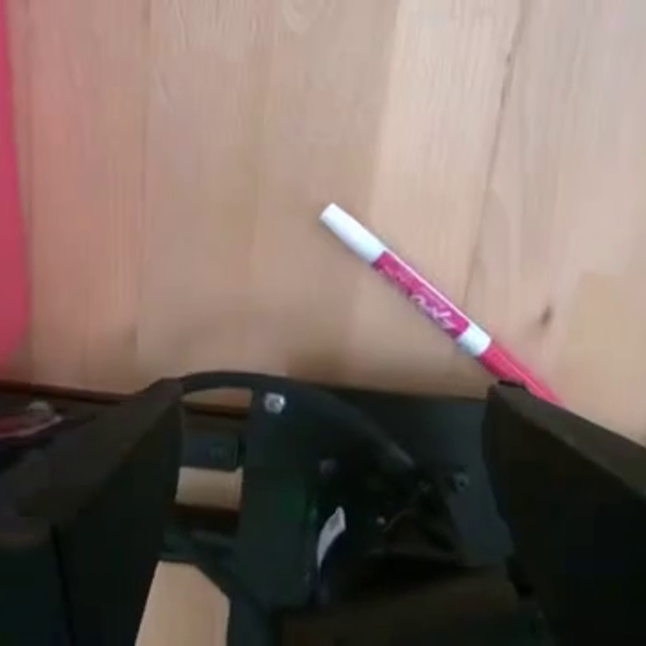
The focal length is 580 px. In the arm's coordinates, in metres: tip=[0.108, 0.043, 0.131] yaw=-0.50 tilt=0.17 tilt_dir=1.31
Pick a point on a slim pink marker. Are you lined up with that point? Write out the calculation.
Slim pink marker: pixel (431, 311)
Where the gripper would land: (315, 306)
Gap right in the image ≈ 0.046 m
Gap up in the image ≈ -0.001 m
Image right, in the arm's axes = (cos(yaw), sin(yaw)) = (cos(-0.50), sin(-0.50)) = (0.878, -0.479)
Image up, in the arm's axes = (-sin(yaw), cos(yaw)) = (0.479, 0.878)
Move = gap right × image right + gap up × image up = 0.046 × (0.878, -0.479) + (-0.001) × (0.479, 0.878) = (0.040, -0.023) m
Goal = tip + move = (0.108, 0.043) + (0.040, -0.023) = (0.148, 0.020) m
Distance to move = √(0.040² + (-0.023)²) = 0.046 m
Lined up (within 0.02 m)? 0.046 ≥ 0.02, so no
